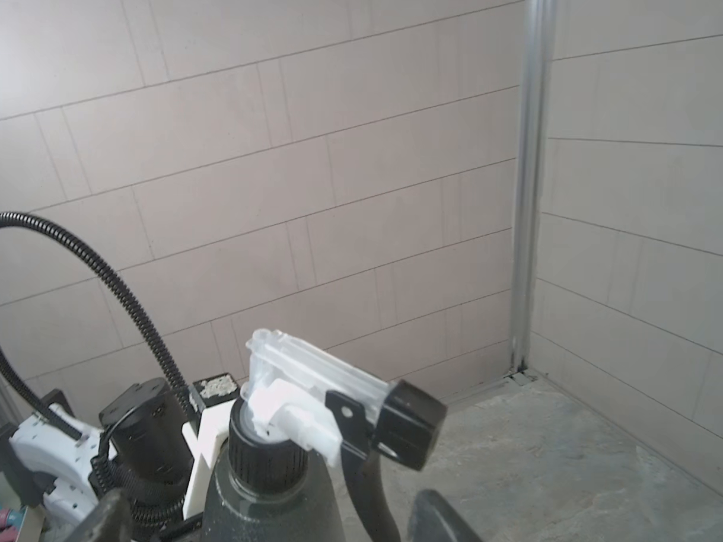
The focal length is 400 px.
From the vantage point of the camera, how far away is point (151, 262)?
60.8 cm

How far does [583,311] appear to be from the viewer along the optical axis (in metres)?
0.846

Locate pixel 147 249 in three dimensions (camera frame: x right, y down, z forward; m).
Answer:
(-0.352, -0.034, 0.600)

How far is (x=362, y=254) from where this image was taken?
777mm

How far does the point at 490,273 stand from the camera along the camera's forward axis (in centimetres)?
91.9

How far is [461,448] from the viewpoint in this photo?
0.793 m

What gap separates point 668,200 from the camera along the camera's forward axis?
2.215ft

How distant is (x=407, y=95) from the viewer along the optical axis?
2.355 feet

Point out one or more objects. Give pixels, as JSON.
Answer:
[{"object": "white-and-black spray nozzle", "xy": [309, 395]}]

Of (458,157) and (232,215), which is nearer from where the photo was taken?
(232,215)

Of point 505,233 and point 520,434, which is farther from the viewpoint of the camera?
point 505,233

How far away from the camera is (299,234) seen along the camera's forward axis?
71.0cm

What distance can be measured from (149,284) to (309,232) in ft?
0.962

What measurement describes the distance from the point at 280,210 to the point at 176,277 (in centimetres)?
21.0

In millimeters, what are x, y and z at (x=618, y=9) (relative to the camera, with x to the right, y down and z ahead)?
(343, -339, 661)

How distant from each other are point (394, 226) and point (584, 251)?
32.5 centimetres

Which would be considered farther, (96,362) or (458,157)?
(458,157)

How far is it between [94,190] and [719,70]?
825 mm
